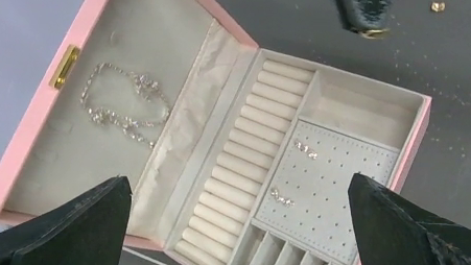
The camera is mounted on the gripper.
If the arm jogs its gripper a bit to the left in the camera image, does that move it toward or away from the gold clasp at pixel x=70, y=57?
Toward.
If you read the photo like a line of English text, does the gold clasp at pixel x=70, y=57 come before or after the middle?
Before.
